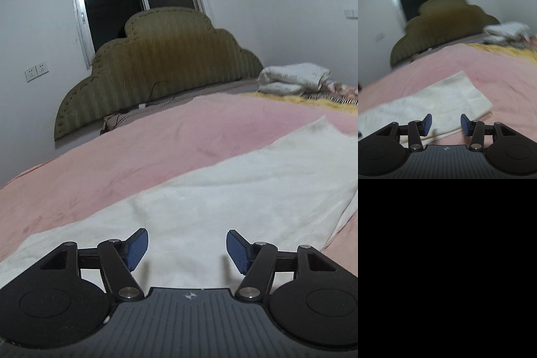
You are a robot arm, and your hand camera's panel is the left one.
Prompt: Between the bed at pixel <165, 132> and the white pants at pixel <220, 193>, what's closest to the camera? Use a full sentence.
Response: Of the bed at pixel <165, 132> and the white pants at pixel <220, 193>, the one in front from the camera's view is the white pants.

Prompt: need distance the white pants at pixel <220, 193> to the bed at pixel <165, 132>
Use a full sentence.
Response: The actual distance between the white pants at pixel <220, 193> and the bed at pixel <165, 132> is close to 32.2 cm.

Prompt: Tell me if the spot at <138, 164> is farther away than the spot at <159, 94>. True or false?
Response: false

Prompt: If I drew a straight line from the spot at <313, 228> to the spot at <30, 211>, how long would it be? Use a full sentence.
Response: As the crow flies, the spot at <313, 228> to the spot at <30, 211> is 44.6 cm.

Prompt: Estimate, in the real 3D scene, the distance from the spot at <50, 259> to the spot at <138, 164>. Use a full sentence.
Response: A straight line from the spot at <50, 259> to the spot at <138, 164> would be 30.5 cm long.

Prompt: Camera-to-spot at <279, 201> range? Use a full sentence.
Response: The camera depth at the spot at <279, 201> is 20.0 cm.

